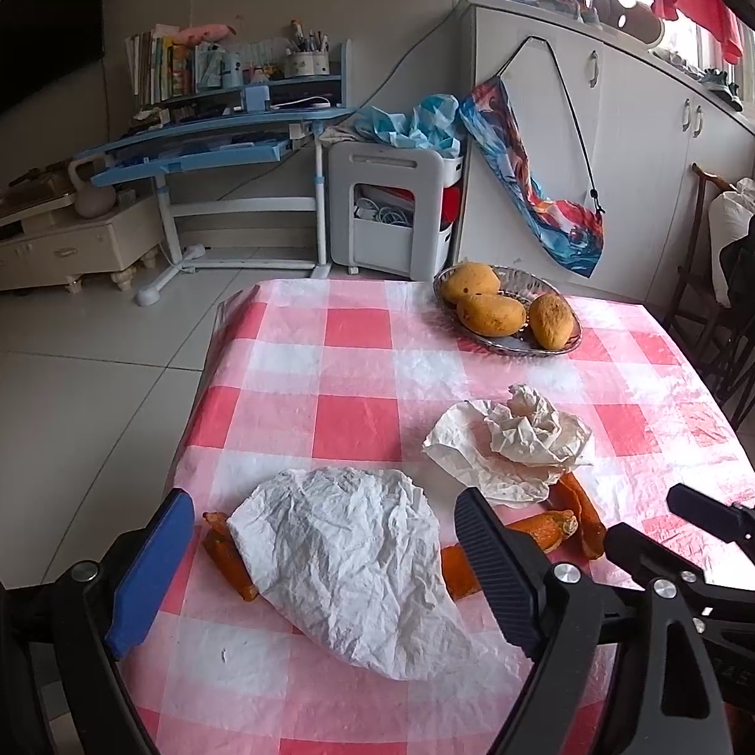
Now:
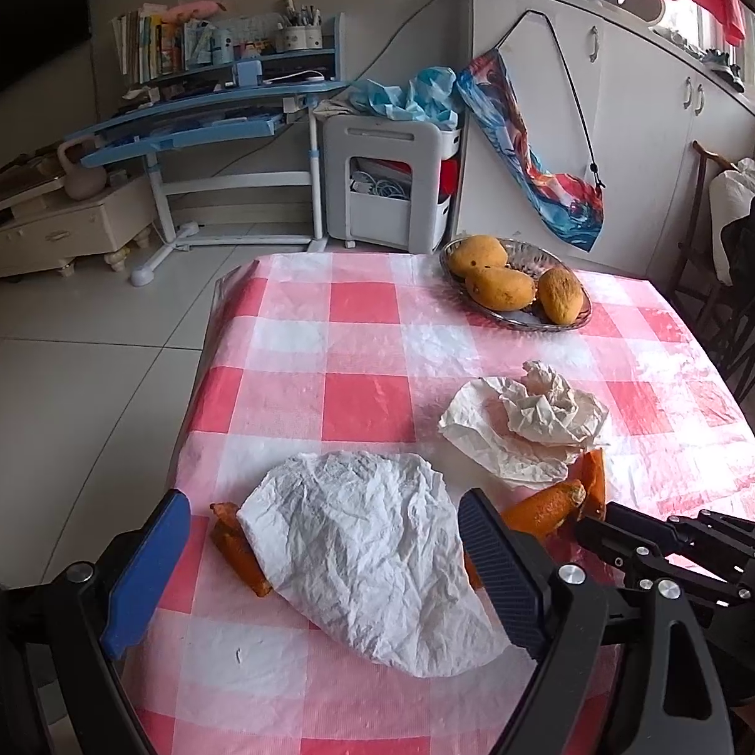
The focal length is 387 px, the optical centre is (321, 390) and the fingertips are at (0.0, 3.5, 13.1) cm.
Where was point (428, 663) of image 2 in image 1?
[405, 666]
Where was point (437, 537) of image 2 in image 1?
[415, 547]
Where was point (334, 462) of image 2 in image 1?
[321, 477]
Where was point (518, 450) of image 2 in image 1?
[501, 470]
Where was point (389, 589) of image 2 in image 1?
[368, 594]
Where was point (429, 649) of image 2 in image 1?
[406, 653]
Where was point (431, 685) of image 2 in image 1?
[409, 691]
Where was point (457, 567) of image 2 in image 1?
[435, 576]
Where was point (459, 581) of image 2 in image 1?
[436, 589]
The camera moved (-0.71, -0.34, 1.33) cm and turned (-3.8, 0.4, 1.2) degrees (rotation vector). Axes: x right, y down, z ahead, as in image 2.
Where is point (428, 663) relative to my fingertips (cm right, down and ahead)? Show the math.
In image 1: (405, 666)
Lens distortion: large, but it has little effect on this depth
With the camera's turn undone = (405, 666) rotated by (3.8, -0.4, -1.2) degrees = (404, 627)
Disparity in y = 627 - 663 = -36 px
Pixels from centre = 627 - 390 = 237 px
Depth = (focal length × move down - pixels from centre × move ahead) / disparity = (387 × (-0.34) - 237 × 1.33) / (-36) = (-131.58 - 315.21) / (-36) = -446.79 / (-36) = 12.4 cm
Right of the camera ≈ 4.4 cm
Down from the camera ≈ 11.1 cm
From the fingertips = (right, down, depth) - fingertips = (4.4, 11.1, 12.4) - (0.0, 3.5, 13.1) = (4.4, 7.6, -0.7) cm
Between the fingers? no
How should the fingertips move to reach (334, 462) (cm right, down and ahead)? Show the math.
In image 1: (321, 477)
Lens distortion: small
With the camera's turn undone = (321, 477) rotated by (3.8, -0.4, -1.2) degrees = (320, 450)
Disparity in x = 320 - 334 = -14 px
Pixels from centre = 320 - 321 = -1 px
Depth = (focal length × move right - pixels from centre × move ahead) / disparity = (387 × (-0.71) - (-1) × 1.33) / (-14) = (-274.77 - (-1.33)) / (-14) = -273.44 / (-14) = 19.5 cm
Right of the camera = (x - centre x) × depth / focal length = (334 - 321) × 19.5 / 387 = 0.7 cm
Down from the camera = (y - centre y) × depth / focal length = (462 - 390) × 19.5 / 387 = 3.6 cm
From the fingertips = (right, down, depth) - fingertips = (0.7, 3.6, 19.5) - (0.0, 3.5, 13.1) = (0.7, 0.1, 6.4) cm
Between the fingers? no
